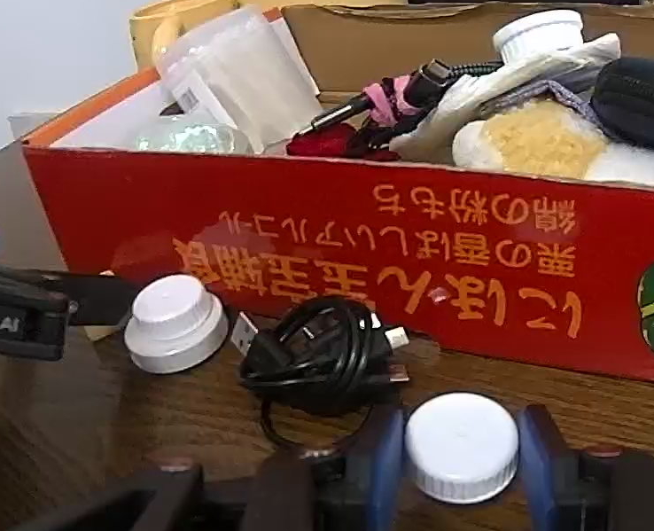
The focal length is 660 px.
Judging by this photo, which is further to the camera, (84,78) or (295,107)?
(84,78)

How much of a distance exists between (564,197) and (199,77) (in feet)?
0.71

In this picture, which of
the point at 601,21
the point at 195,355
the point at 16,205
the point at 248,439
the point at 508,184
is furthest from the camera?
the point at 16,205

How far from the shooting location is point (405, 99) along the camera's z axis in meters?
0.28

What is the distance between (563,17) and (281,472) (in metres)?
0.24

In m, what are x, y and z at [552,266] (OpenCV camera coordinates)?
(0.063, 0.000, 0.178)

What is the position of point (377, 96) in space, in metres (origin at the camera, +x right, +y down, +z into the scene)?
(0.021, -0.076, 0.289)

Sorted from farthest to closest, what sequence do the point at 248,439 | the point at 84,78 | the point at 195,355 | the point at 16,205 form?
the point at 84,78
the point at 16,205
the point at 195,355
the point at 248,439

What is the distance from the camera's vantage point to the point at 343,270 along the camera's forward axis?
218mm

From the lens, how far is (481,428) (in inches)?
5.46

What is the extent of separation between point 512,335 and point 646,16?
0.764 feet

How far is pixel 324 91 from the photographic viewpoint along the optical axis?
0.45 meters

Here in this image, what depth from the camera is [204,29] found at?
32.5cm

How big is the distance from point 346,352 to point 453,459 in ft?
0.23

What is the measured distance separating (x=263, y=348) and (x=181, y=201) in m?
0.06

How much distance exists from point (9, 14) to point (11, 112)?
233mm

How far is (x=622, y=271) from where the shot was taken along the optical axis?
0.552 feet

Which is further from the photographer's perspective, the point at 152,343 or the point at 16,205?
the point at 16,205

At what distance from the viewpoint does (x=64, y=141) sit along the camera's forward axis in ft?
0.96

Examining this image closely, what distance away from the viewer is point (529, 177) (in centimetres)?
16.6

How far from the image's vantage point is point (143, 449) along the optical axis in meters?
0.21

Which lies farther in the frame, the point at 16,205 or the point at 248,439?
the point at 16,205

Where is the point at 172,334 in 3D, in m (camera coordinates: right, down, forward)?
(-0.057, 0.025, 0.238)
